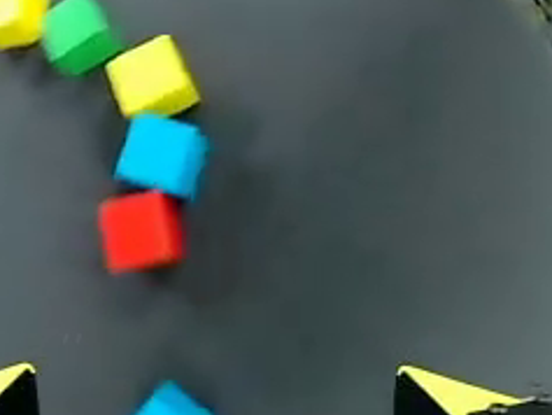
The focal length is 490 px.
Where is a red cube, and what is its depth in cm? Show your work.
Position in the image: (140, 224)
Endpoints: (103, 237), (179, 224)
Span in pixels = sqrt((179 - 103)**2 + (237 - 224)**2) = 77 px
Actual span ~ 3.6 cm
Distance from the camera = focal length * actual span / span in pixels = 490 * 3.6 / 77 = 22.9 cm
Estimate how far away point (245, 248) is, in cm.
24.1
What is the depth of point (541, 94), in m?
0.219
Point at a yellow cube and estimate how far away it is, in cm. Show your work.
Position in the image: (147, 78)
Endpoints: (117, 98), (185, 66)
Span in pixels = sqrt((185 - 117)**2 + (98 - 66)**2) = 75 px
Actual span ~ 3.6 cm
Distance from the camera = focal length * actual span / span in pixels = 490 * 3.6 / 75 = 23.5 cm
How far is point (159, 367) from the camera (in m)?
0.243
